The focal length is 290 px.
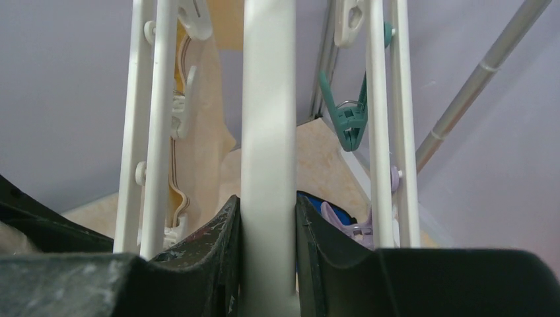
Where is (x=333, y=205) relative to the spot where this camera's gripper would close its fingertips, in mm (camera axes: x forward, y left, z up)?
(469, -118, -77)

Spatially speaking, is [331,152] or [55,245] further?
[331,152]

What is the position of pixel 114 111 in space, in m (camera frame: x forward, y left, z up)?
(0.529, 0.309, 0.092)

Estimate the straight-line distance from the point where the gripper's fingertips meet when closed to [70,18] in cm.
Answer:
44.0

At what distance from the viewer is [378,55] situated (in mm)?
124

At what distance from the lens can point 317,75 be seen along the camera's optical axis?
2.442 ft

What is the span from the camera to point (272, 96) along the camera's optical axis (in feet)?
0.42

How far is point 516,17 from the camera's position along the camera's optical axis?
0.30 metres

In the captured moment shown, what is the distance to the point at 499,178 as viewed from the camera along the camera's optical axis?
46.6 cm

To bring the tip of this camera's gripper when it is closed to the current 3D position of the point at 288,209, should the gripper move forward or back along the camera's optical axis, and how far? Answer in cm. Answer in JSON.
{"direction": "back", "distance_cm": 2.4}

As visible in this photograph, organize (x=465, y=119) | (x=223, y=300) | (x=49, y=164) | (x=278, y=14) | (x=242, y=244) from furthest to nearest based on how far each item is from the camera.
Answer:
(x=49, y=164) > (x=465, y=119) > (x=278, y=14) > (x=242, y=244) > (x=223, y=300)

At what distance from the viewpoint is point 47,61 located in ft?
1.37

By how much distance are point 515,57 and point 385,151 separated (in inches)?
16.20

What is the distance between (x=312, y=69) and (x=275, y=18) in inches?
24.41

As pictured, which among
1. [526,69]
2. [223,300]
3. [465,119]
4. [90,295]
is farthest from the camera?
[465,119]

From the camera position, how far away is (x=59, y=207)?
0.62m

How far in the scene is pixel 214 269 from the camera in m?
0.07

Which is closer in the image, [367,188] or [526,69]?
[526,69]

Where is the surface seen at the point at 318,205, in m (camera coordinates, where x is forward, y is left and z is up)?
(0.611, -0.082, -0.095)

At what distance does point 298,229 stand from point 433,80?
0.51 meters

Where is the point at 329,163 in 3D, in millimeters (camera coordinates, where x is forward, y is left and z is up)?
(700, -121, -7)

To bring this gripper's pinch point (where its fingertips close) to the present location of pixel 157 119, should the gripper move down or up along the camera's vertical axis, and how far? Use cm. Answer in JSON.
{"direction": "up", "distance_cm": 3.9}

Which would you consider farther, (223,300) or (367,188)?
(367,188)

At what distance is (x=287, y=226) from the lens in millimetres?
124

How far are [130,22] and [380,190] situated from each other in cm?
47.7

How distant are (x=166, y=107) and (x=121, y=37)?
1.336 ft

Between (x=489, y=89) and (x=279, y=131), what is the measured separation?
0.45 metres
